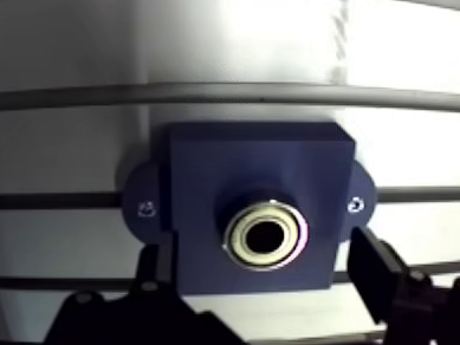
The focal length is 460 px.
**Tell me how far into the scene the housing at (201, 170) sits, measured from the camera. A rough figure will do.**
18cm

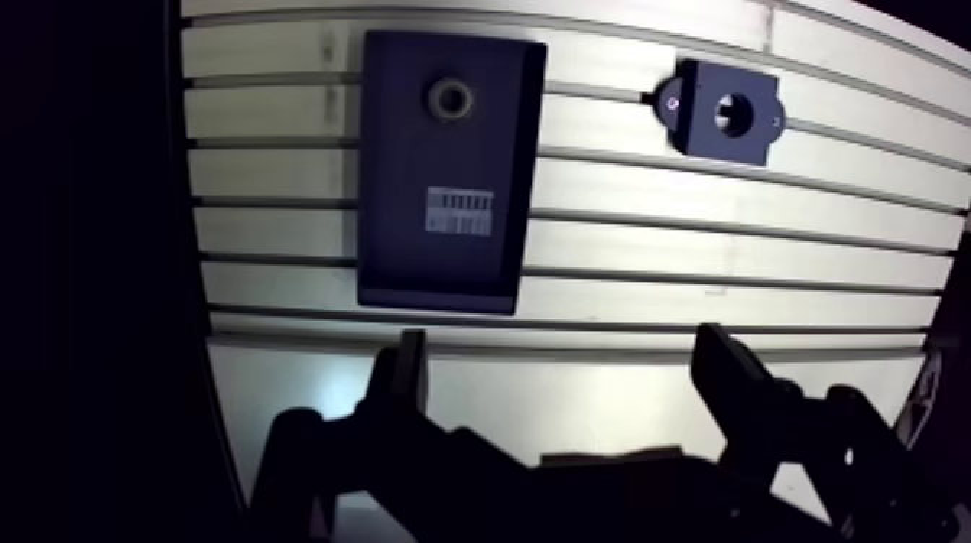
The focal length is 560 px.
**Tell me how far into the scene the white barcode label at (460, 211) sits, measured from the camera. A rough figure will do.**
43cm

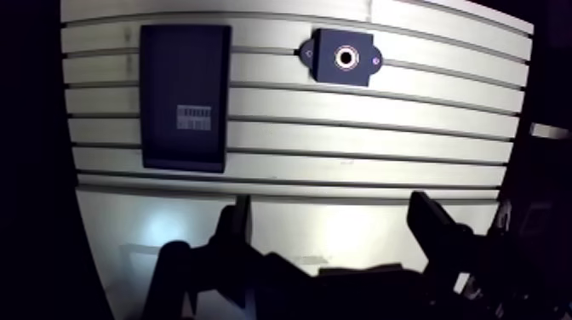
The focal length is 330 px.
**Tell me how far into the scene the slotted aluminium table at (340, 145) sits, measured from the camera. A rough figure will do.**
49cm

